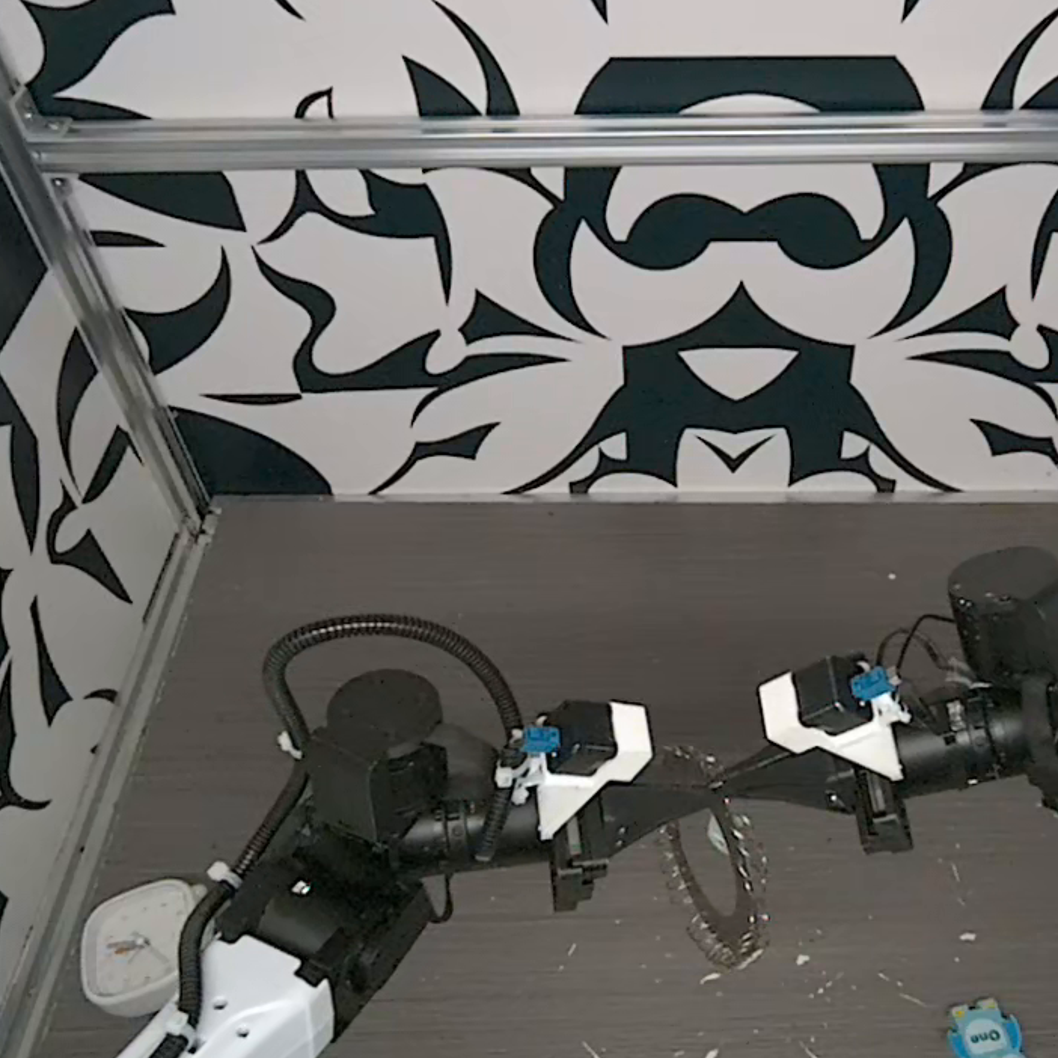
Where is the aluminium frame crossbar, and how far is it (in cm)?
(44, 139), 92.8 cm
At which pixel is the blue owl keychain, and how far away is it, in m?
(989, 1045), 0.850 m
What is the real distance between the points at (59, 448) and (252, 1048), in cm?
73.3
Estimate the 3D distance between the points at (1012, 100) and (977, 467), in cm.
40.5
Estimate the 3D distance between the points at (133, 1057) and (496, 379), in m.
0.781
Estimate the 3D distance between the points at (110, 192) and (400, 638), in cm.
72.6
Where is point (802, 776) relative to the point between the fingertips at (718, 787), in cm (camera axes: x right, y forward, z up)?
4.5, -4.1, 1.2
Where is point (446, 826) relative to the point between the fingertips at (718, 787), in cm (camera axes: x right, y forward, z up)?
-14.8, -4.4, -1.5
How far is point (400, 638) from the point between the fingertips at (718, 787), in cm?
22.5
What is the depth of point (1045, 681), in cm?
57.1
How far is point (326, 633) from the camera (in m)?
0.494
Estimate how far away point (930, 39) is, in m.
0.898
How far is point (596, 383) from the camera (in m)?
1.153
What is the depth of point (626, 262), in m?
1.065
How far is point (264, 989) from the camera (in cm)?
52.4
